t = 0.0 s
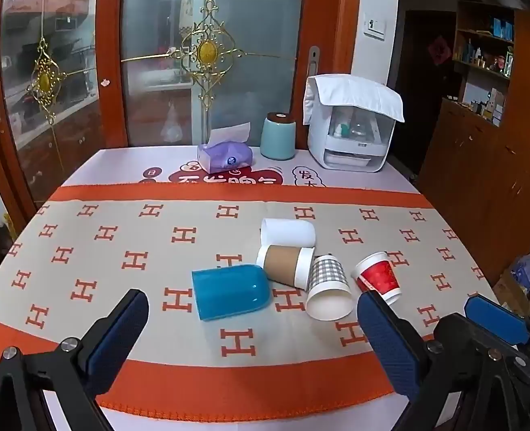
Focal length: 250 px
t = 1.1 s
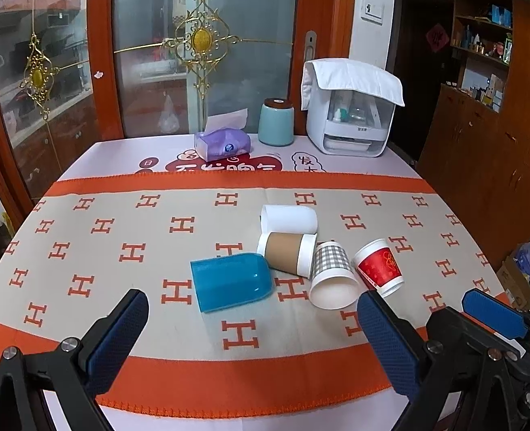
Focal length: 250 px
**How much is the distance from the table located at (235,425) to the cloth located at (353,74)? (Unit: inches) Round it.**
31

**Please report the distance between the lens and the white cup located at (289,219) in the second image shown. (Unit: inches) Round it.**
16

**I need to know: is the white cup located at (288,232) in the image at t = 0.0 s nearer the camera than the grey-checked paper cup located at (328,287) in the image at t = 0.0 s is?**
No.

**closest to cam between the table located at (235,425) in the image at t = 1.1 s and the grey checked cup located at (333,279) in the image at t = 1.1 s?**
table

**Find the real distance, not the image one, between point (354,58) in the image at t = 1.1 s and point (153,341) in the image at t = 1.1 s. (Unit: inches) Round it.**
37

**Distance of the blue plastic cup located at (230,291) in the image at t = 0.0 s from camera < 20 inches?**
Yes.

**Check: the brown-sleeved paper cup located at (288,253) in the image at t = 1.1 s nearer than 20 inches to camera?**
Yes.

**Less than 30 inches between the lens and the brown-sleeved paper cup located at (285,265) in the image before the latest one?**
Yes.

